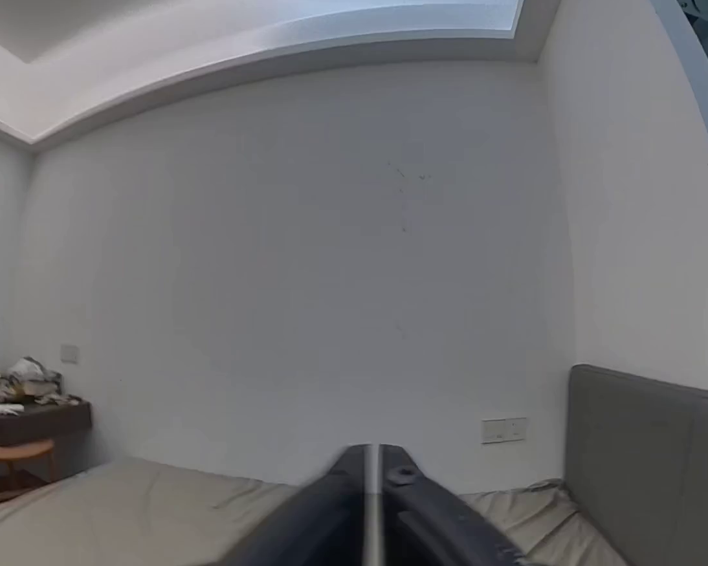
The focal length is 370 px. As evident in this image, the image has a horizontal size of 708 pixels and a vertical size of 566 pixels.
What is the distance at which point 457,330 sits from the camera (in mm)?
1317

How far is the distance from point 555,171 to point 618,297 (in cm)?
65.5

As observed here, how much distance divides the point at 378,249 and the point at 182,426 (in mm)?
1162

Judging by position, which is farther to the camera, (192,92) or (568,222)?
(192,92)

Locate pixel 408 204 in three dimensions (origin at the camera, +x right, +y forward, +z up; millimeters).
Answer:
(213, 1412, 311)

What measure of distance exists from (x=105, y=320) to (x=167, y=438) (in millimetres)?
675

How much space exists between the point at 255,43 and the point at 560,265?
176.9 centimetres

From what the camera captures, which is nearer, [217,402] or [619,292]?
[619,292]

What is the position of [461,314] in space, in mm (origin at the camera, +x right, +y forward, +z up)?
(399, 1322, -118)

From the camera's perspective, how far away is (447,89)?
4.769ft

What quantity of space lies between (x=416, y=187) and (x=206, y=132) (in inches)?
42.09

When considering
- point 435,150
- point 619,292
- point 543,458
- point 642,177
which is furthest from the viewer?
point 435,150

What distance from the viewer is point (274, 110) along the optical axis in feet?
5.182

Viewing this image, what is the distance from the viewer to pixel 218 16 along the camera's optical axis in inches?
60.13

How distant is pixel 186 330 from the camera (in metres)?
1.512

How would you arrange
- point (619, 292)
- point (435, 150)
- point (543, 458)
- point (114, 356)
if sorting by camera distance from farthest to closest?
1. point (114, 356)
2. point (435, 150)
3. point (543, 458)
4. point (619, 292)

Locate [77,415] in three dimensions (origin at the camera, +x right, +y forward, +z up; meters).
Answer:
(-1.446, 1.488, -0.672)

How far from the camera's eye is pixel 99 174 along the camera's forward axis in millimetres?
1750

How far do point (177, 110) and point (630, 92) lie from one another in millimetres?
1998

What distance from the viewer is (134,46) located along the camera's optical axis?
5.266 ft

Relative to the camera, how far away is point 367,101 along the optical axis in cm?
150.6

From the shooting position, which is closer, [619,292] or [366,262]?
[619,292]

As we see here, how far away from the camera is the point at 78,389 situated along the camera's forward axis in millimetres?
1613
